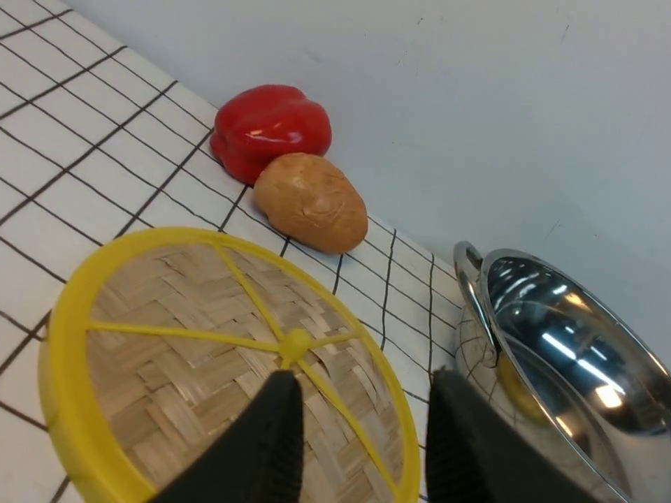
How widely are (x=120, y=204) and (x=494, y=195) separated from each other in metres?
0.341

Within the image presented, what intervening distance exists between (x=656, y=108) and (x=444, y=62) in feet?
0.623

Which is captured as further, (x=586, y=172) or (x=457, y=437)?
(x=586, y=172)

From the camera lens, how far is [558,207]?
59.1cm

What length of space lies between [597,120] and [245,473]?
54.2 cm

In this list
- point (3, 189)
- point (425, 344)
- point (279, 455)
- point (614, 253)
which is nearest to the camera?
point (279, 455)

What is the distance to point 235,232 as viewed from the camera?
44.8 cm

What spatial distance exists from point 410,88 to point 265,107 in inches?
5.05

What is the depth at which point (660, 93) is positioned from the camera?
530 mm

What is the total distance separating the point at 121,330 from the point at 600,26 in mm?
430

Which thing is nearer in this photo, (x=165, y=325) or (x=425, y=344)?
(x=165, y=325)

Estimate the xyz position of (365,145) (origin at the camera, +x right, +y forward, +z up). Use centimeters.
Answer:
(2.7, 56.3, 9.5)

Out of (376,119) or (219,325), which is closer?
(219,325)

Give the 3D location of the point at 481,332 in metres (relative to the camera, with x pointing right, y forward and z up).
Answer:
(0.103, 0.440, -0.057)

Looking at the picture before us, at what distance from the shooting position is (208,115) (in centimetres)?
54.3

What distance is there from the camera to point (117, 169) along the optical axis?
0.420m

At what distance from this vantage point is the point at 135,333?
0.990 feet

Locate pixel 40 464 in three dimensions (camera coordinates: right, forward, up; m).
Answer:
(-0.118, 0.257, -0.085)

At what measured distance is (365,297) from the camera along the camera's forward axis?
494 mm

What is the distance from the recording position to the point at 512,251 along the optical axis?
1.832ft

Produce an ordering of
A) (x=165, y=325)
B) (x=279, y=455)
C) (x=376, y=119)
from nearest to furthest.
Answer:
(x=279, y=455), (x=165, y=325), (x=376, y=119)

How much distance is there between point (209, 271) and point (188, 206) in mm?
92

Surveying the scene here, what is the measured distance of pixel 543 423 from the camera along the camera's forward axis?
1.286 ft
